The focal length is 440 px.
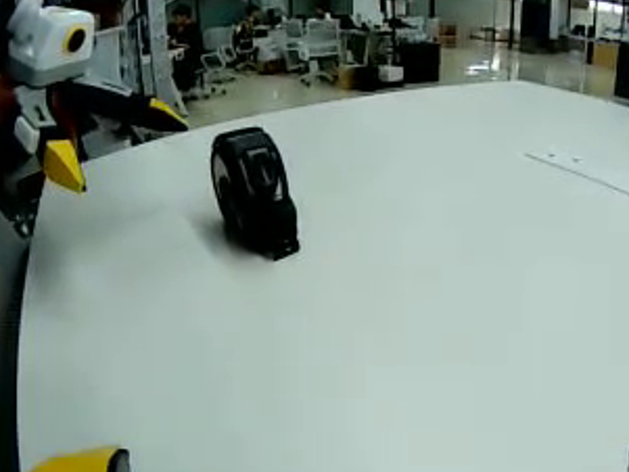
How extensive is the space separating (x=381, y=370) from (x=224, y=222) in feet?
0.736

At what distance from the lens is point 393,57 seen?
4453mm

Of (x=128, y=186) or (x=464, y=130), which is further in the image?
(x=464, y=130)

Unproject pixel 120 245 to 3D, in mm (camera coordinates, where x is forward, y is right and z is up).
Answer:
(377, -178, -8)

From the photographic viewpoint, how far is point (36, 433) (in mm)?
191

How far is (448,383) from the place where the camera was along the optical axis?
0.208m

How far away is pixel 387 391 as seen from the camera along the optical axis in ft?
0.685

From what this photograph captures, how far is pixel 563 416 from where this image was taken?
176 millimetres

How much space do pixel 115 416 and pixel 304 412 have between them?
0.335 feet

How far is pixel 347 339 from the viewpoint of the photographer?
24.7cm

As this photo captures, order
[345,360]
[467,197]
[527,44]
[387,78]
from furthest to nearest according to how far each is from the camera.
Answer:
[527,44], [387,78], [467,197], [345,360]

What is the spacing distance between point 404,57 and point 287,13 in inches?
83.27

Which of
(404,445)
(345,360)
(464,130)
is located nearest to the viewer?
(404,445)

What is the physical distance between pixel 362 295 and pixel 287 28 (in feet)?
17.979

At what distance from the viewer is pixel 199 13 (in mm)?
5344

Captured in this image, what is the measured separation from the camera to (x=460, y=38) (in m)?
5.169

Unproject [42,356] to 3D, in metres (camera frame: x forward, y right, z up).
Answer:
(0.248, -0.185, -0.077)

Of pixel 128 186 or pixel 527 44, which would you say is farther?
pixel 527 44

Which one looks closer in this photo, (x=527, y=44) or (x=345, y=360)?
(x=345, y=360)

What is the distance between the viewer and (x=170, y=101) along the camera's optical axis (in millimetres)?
1099

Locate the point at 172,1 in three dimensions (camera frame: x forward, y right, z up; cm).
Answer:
(526.3, -205.6, 319.5)

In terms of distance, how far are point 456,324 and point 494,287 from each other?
49mm

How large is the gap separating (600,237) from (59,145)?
1.445 feet
